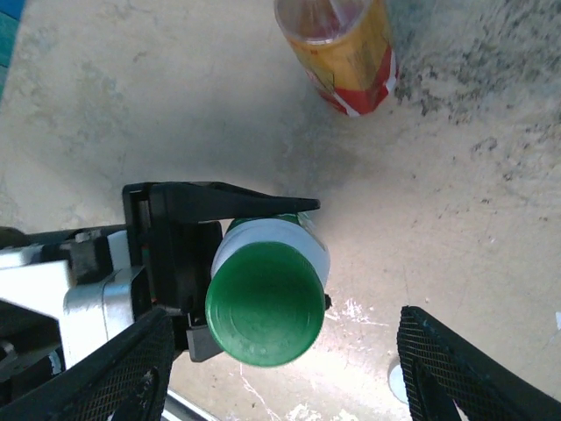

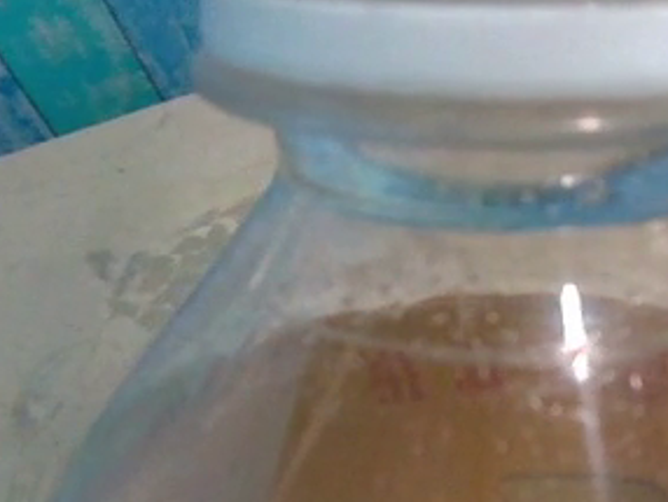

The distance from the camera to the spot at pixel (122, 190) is 54.1 centimetres.
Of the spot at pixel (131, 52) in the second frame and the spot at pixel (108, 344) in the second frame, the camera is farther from the spot at pixel (131, 52) in the second frame.
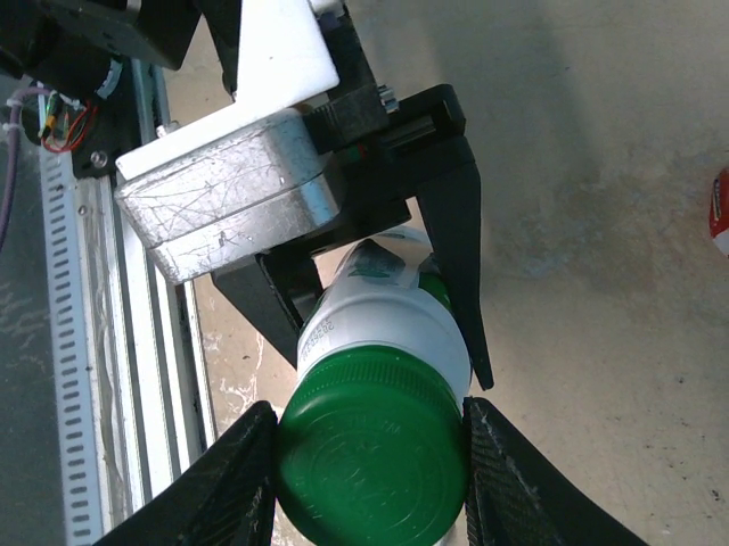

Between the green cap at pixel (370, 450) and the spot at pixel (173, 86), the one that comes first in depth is the green cap at pixel (370, 450).
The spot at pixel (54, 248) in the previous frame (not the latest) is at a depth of 51.8 centimetres.
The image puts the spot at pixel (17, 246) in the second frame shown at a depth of 53.4 centimetres.
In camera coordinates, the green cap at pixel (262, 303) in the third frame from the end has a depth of 11.3 centimetres.
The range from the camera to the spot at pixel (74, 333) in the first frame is 11.9 centimetres.
